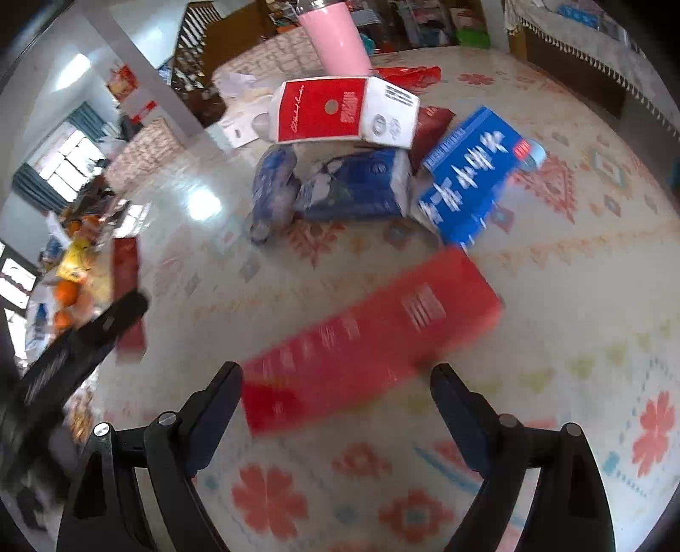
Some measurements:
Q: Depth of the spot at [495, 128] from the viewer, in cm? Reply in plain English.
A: The spot at [495, 128] is at a depth of 12.0 centimetres.
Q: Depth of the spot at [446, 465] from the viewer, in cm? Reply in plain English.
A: The spot at [446, 465] is at a depth of 9.6 centimetres.
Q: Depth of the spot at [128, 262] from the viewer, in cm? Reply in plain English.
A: The spot at [128, 262] is at a depth of 14.4 centimetres.
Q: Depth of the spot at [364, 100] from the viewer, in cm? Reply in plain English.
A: The spot at [364, 100] is at a depth of 11.4 centimetres.
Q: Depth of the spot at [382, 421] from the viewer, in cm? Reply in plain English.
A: The spot at [382, 421] is at a depth of 11.8 centimetres.
